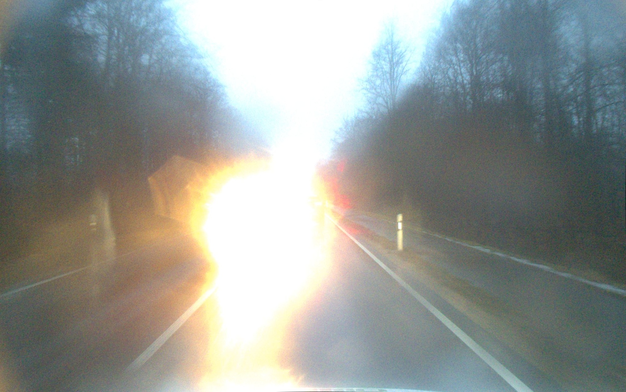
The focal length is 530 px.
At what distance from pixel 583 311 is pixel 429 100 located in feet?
95.9

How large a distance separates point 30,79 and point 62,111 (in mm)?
3205

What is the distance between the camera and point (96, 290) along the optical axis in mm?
15128

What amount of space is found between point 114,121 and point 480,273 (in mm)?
26909

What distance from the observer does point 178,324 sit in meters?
6.31

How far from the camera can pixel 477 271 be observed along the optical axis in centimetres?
1118

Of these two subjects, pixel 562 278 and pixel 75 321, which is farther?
pixel 562 278

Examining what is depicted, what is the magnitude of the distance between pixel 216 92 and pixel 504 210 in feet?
60.0

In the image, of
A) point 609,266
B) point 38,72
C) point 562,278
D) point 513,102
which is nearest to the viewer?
point 562,278

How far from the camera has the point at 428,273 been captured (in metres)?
10.7

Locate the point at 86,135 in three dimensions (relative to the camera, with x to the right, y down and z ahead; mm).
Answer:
(-13075, -3096, 29755)

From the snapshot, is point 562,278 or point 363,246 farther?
point 363,246

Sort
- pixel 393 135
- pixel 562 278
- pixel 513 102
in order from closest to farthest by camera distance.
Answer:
pixel 562 278, pixel 513 102, pixel 393 135

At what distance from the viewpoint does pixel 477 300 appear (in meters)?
8.00

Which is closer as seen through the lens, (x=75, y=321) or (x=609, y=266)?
(x=75, y=321)

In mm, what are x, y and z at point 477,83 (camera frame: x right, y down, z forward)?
(8276, -5373, 27298)

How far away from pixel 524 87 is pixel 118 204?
23820mm

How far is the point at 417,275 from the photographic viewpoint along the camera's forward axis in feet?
34.7

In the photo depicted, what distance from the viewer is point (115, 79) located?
32053 mm

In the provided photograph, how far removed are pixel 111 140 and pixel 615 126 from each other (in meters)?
27.0

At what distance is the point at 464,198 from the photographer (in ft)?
114

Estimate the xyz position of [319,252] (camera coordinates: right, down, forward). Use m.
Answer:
(0.08, 2.70, 25.02)

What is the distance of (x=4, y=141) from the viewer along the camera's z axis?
17912 millimetres
